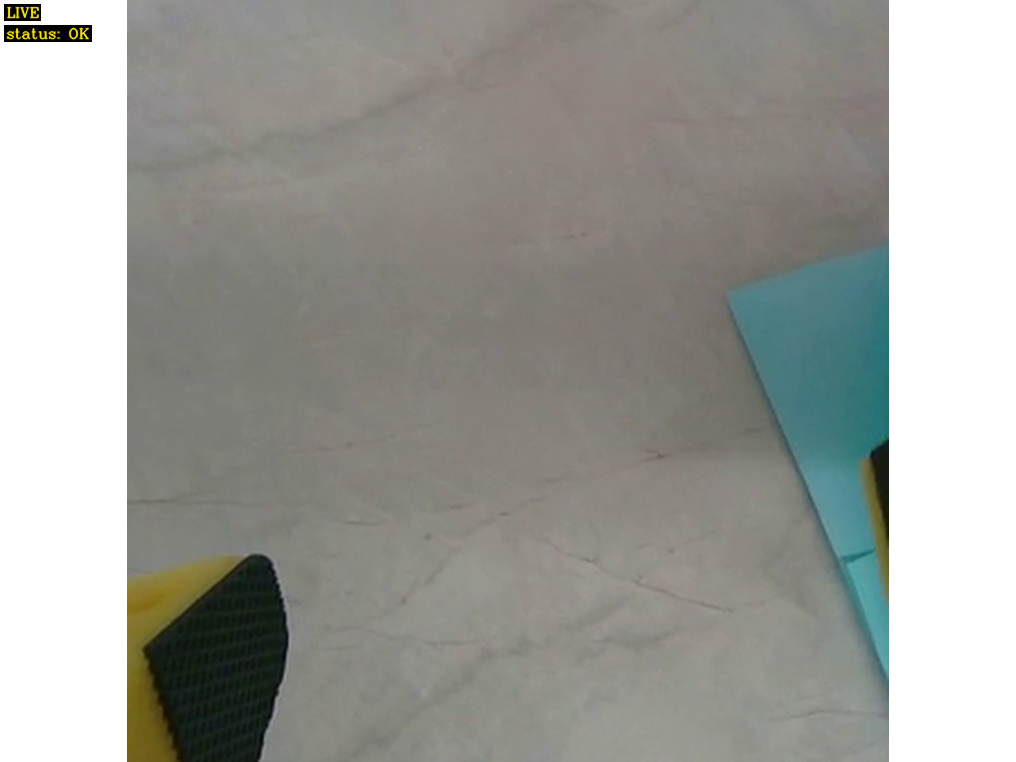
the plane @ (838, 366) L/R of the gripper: right
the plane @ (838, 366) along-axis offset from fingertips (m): 0.198
